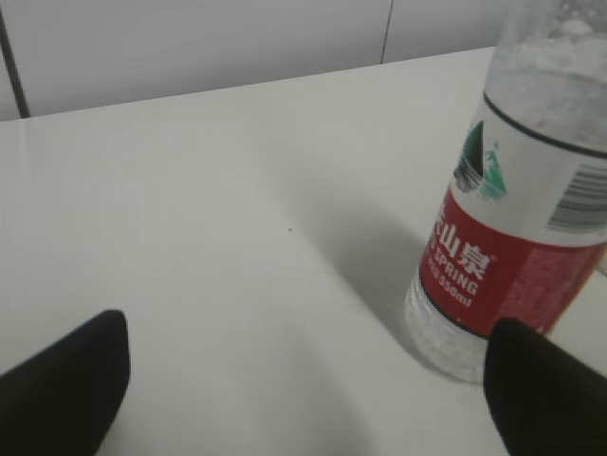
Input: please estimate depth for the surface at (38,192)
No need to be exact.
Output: Roughly 28 cm
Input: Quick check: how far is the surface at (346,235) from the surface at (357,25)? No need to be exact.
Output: Roughly 36 cm
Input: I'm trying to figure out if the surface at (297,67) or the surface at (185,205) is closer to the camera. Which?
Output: The surface at (185,205)
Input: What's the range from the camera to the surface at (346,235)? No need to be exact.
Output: Roughly 30 cm
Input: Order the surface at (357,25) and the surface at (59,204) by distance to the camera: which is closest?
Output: The surface at (59,204)
